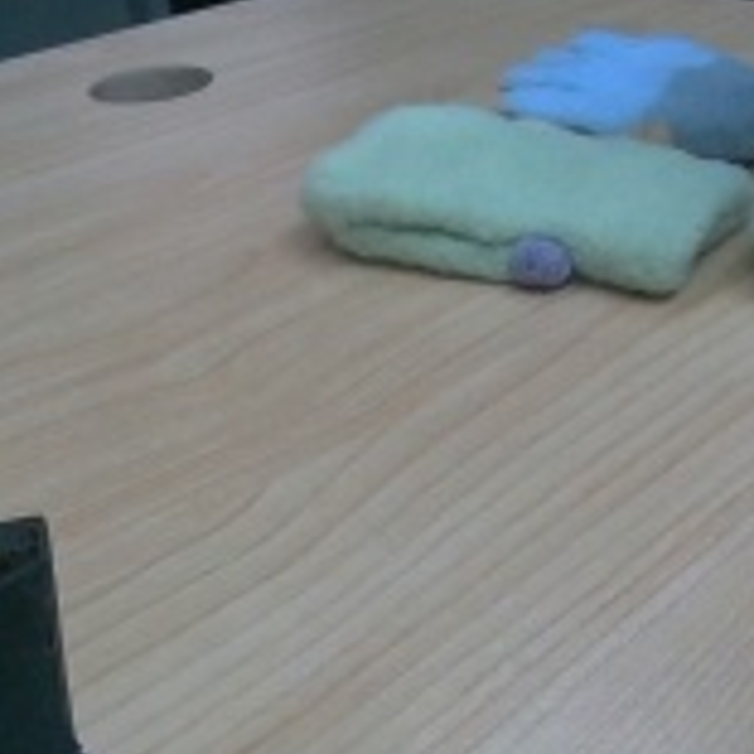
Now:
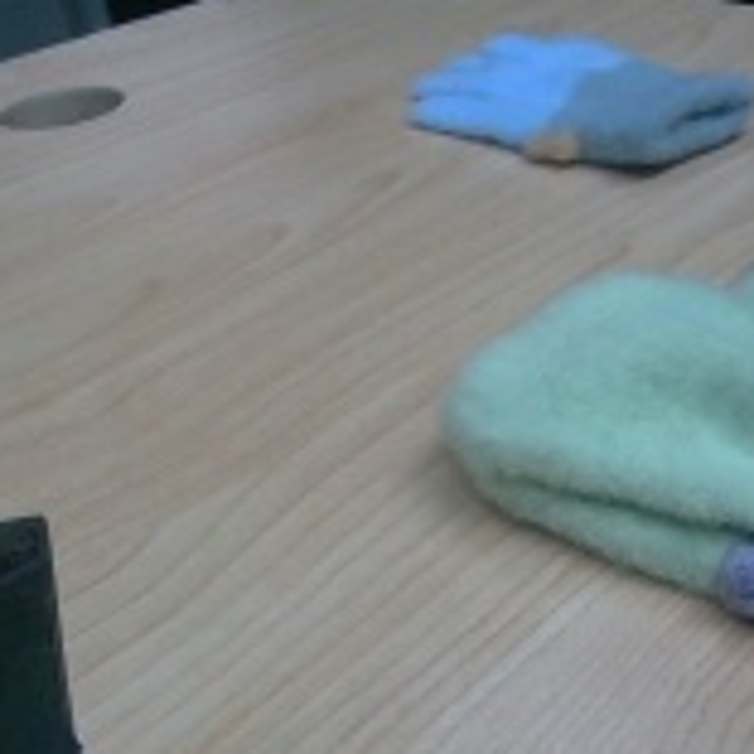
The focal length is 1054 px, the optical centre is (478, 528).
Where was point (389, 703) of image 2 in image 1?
[508, 659]
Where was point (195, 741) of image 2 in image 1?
[317, 687]
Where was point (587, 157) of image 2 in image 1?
[683, 149]
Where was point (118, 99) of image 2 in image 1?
[206, 77]
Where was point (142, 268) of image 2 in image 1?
[240, 237]
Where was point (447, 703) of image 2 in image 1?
[566, 662]
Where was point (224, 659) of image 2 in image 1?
[342, 610]
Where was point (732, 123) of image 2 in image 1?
out of view
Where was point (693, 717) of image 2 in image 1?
out of view
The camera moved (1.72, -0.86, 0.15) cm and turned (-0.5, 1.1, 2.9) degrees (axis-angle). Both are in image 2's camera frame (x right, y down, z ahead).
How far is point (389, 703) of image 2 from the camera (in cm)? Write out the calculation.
In image 1: (508, 659)
Lens distortion: small
With the camera's turn undone = (508, 659) rotated by (0.5, -1.1, -2.9) degrees = (494, 648)
Shift in x = 494 - 389 = 105 px
Pixels from centre = 494 - 478 = 16 px
Depth = (focal length * move right - pixels from centre * move ahead) / shift = (1054 * 1.72 - 16 * 0.15) / 105 = (1812.88 - 2.4) / 105 = 1810.48 / 105 = 17.2 cm
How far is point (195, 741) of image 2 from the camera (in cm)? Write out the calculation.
In image 1: (317, 687)
Lens distortion: small
With the camera's turn undone = (317, 687) rotated by (0.5, -1.1, -2.9) degrees = (305, 687)
Shift in x = 305 - 195 = 110 px
Pixels from centre = 305 - 478 = -173 px
Depth = (focal length * move right - pixels from centre * move ahead) / shift = (1054 * 1.72 - (-173) * 0.15) / 110 = (1812.88 - (-25.95)) / 110 = 1838.83 / 110 = 16.7 cm
